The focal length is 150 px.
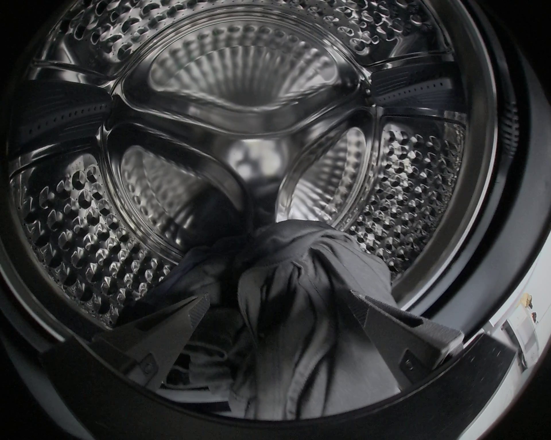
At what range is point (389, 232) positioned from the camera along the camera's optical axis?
230mm

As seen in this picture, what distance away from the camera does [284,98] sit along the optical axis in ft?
0.529

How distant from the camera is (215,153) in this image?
176 mm

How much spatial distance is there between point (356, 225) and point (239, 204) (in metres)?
0.246

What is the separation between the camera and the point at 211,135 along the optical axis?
0.162 metres

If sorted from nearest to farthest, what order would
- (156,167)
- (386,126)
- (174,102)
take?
(174,102), (156,167), (386,126)

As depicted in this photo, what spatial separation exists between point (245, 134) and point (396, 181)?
0.865ft

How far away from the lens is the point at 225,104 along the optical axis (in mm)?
147

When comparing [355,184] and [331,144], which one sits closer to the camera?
[331,144]

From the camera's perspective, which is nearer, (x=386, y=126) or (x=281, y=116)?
(x=281, y=116)

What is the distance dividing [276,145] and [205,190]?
0.390 ft

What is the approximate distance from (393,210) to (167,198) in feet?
1.250

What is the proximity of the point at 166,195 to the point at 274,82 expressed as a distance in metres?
0.221

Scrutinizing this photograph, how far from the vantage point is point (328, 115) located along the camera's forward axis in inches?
7.33

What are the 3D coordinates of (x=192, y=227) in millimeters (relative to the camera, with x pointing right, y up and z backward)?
(-131, -13, -220)

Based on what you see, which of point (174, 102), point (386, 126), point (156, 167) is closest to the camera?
point (174, 102)

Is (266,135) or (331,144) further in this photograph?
(331,144)

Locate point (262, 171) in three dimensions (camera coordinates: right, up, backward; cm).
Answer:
(-1.7, 6.8, -20.3)

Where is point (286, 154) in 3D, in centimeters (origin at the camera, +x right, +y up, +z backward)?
(1.6, 9.1, -19.8)

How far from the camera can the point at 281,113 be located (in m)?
0.166

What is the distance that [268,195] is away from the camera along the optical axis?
8.65 inches

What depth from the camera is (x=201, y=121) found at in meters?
0.151

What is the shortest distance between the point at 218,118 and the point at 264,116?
56mm
